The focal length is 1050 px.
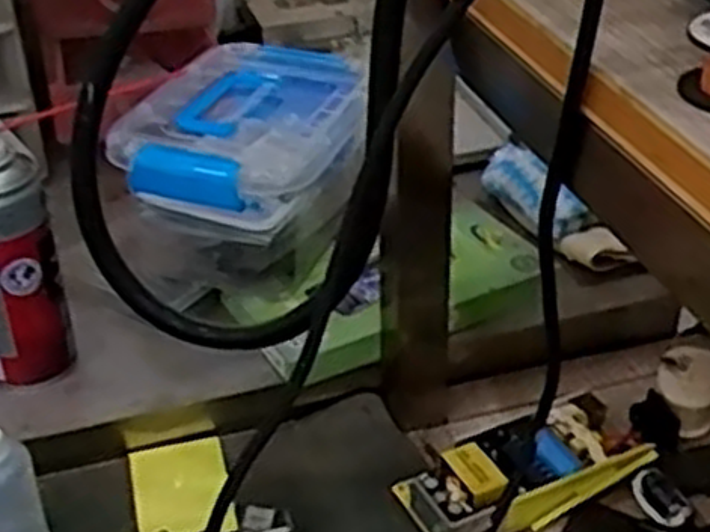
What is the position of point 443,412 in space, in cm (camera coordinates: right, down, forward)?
(5.4, 8.8, 63.7)

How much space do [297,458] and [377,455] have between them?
0.045 meters

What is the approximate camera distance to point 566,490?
0.547 m

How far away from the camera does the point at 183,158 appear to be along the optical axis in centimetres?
59.9

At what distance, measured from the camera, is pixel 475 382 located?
0.637 m

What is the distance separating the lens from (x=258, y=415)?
0.599m

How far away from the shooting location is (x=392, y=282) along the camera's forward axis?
0.597 metres

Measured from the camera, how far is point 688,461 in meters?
0.579

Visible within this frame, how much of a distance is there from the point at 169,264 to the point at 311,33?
1.002 ft

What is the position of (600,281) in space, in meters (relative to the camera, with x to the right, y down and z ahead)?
(0.157, 0.010, 0.676)

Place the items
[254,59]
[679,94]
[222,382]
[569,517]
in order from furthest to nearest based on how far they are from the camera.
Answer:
[254,59], [222,382], [569,517], [679,94]

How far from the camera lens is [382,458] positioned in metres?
0.594

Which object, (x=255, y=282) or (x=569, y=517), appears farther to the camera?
(x=255, y=282)

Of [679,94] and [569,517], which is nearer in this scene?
[679,94]

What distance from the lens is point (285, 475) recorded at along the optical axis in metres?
0.580

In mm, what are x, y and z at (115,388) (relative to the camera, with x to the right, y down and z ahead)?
(-139, 71, 609)

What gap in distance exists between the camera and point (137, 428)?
0.589 m

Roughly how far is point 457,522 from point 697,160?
0.302m

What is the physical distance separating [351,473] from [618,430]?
0.153 meters

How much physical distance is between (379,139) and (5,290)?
0.237 m

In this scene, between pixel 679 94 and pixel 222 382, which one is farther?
pixel 222 382

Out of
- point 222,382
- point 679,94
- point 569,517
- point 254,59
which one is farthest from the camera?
point 254,59

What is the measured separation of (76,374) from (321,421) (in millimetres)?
146
